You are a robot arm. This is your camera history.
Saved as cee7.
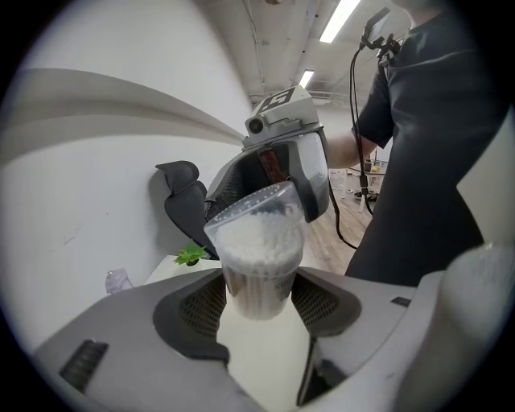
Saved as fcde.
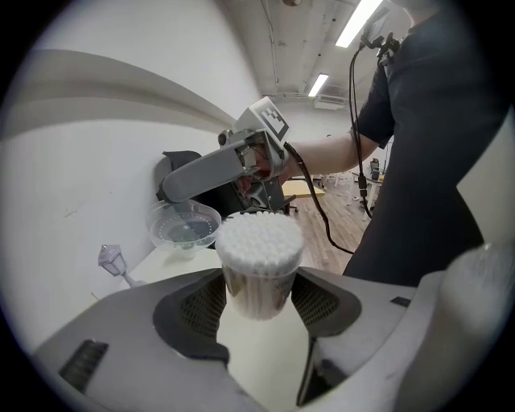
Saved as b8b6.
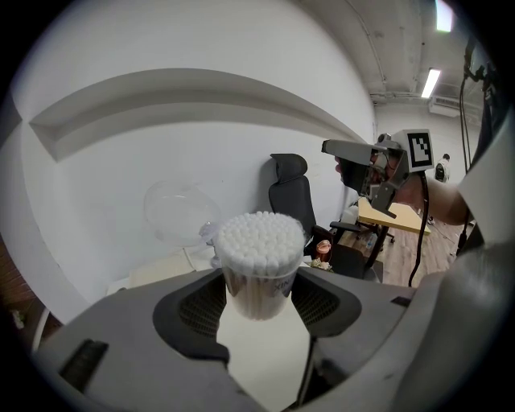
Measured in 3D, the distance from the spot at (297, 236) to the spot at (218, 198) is 0.576 m.
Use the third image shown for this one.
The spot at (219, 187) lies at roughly 0.596 m from the camera.
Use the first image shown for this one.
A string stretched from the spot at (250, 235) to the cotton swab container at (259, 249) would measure 0.011 m.
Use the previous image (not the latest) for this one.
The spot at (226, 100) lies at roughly 0.899 m from the camera.
